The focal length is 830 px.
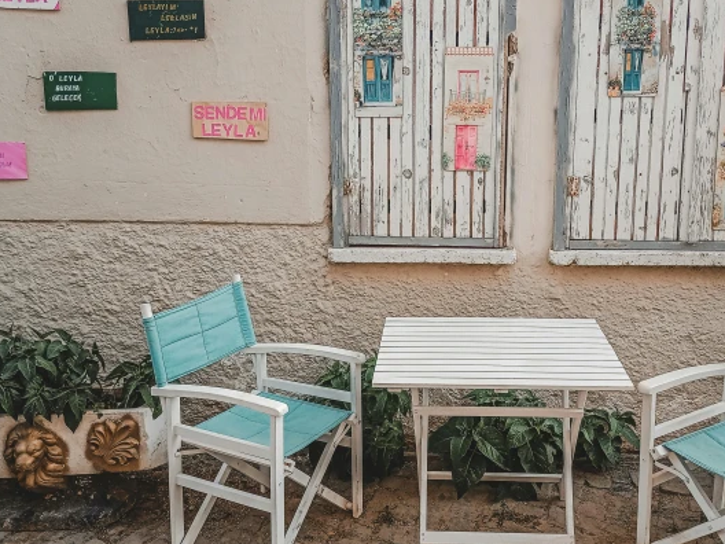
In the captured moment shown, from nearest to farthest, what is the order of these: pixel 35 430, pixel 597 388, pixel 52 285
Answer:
pixel 597 388, pixel 35 430, pixel 52 285

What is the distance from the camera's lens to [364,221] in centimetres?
448

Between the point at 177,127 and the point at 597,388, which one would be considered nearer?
the point at 597,388

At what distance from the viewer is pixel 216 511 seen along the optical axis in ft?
13.5

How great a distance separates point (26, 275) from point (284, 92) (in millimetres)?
1745

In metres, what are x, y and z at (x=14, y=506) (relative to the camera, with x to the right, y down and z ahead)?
(-1.66, 1.11, 4.09)

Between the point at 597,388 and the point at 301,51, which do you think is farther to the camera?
the point at 301,51

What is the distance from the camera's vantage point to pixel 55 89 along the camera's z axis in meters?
4.42

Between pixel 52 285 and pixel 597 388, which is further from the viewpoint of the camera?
pixel 52 285

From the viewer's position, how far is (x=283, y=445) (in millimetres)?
3408

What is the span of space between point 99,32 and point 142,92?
371mm

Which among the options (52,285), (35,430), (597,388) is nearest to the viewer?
(597,388)

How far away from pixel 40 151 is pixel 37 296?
0.80 metres

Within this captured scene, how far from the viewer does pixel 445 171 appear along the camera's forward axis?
14.4ft

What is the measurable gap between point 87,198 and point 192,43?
1.01 meters

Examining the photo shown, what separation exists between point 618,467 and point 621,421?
0.84 feet

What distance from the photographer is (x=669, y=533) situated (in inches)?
148

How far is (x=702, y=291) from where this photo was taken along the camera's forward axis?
4346 mm

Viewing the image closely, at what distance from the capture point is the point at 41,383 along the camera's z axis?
4.02 meters

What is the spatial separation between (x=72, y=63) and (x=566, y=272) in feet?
9.29

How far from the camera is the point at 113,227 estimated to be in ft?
15.0

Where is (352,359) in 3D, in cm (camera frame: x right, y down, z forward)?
(-5, 40, 383)

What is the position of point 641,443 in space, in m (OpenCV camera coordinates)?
(1.17, 0.71, 3.41)
